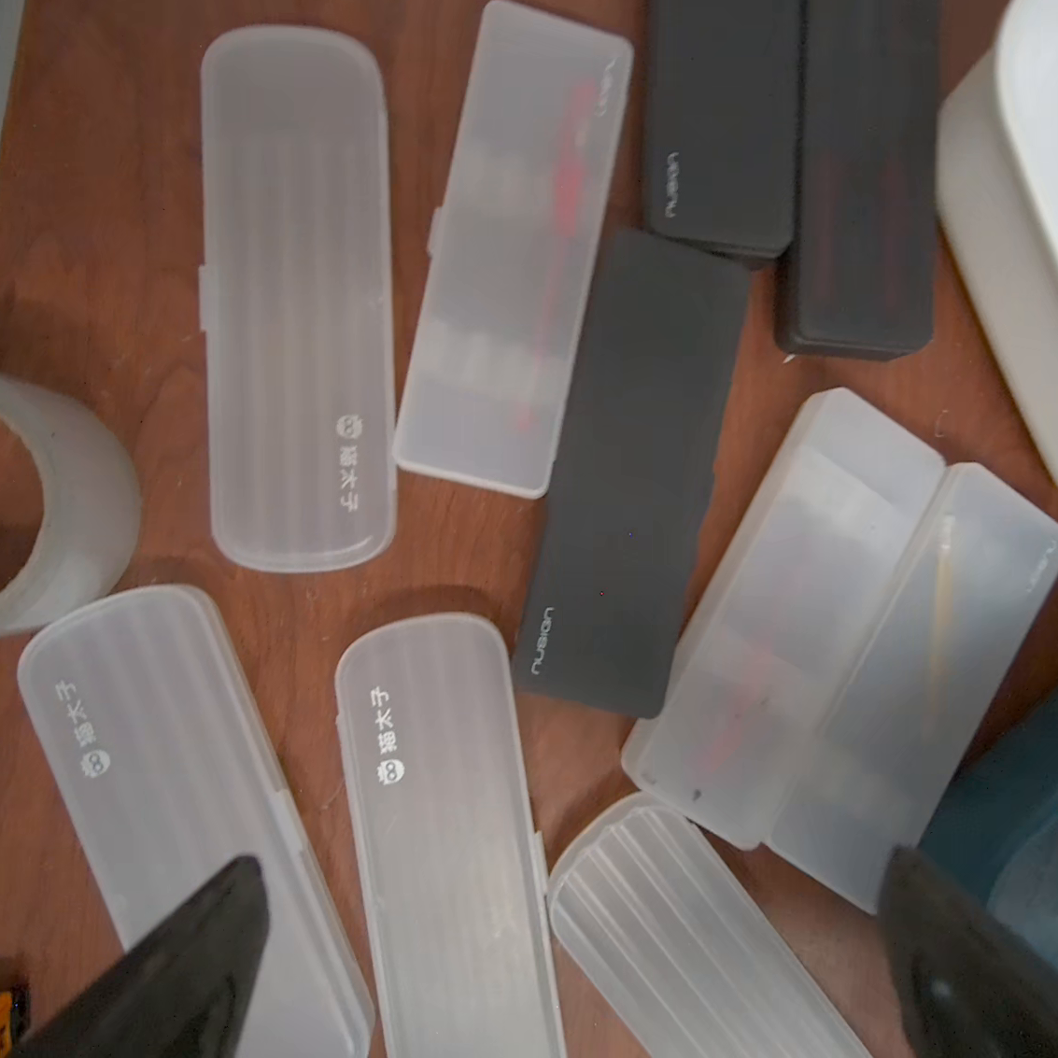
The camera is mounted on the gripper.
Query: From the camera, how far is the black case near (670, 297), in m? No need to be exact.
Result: 0.28 m or so.
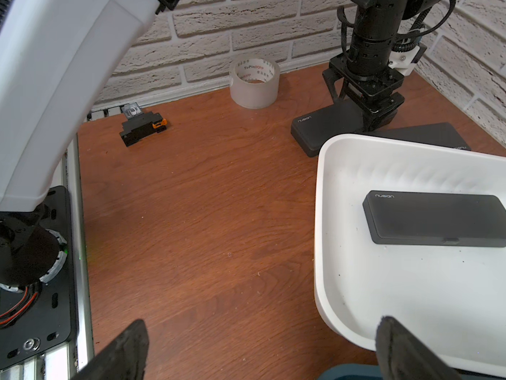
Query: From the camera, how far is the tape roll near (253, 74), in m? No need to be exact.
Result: 0.50 m or so.
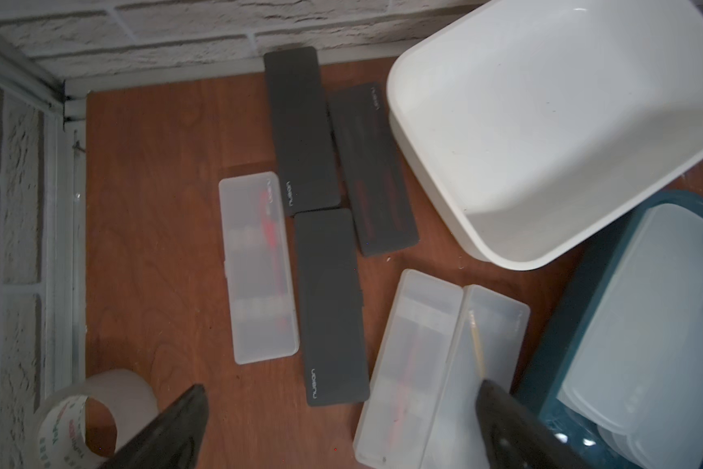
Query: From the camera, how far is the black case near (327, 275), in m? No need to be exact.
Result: 0.31 m or so.
